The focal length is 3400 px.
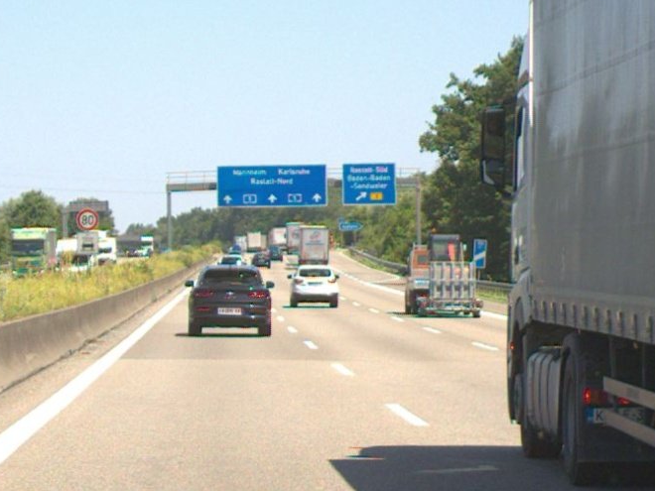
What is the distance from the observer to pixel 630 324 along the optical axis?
22023mm

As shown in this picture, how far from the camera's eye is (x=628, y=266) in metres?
22.4

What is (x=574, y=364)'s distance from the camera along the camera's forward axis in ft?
87.1

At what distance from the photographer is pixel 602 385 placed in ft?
79.6

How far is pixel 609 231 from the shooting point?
23492 millimetres

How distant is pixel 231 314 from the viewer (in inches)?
3128

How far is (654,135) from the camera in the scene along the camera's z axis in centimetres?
2123

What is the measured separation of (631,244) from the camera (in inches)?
876

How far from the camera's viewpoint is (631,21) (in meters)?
22.7
